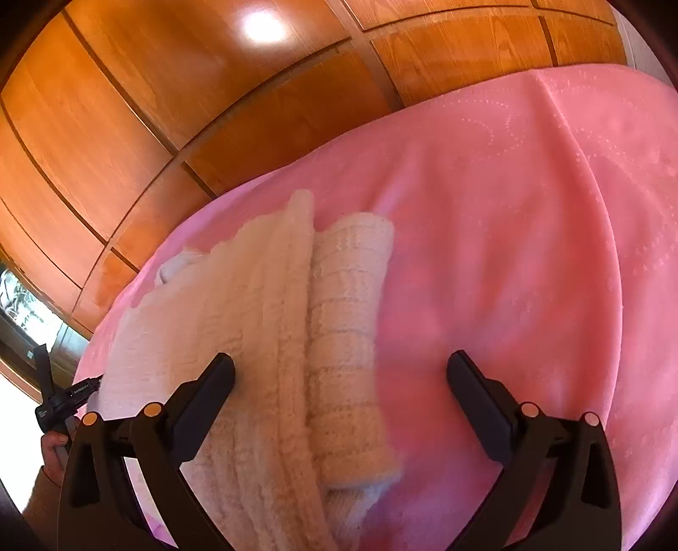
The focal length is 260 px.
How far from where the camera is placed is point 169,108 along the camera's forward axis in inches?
12.66

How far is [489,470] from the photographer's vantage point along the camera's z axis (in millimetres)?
74

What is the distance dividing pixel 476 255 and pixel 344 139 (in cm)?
28.8

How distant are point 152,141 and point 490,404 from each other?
0.600 meters

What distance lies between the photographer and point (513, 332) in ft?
0.343

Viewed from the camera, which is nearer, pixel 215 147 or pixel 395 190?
pixel 395 190

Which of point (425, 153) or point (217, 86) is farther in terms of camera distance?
point (217, 86)

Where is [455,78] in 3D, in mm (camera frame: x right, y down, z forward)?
(214, -371, 321)

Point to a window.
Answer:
[21,322]

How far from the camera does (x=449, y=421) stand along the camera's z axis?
9.8 centimetres

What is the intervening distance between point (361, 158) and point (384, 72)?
8.72 inches

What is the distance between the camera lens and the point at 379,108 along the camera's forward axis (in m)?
0.377

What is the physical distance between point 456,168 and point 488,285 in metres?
0.120

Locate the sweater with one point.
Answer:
(254,339)

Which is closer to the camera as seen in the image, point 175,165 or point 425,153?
point 425,153

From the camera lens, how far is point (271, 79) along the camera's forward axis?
0.323 meters

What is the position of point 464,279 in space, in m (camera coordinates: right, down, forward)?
(0.072, -0.004, 0.136)

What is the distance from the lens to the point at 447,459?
0.286ft

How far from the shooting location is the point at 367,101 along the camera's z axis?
14.43 inches
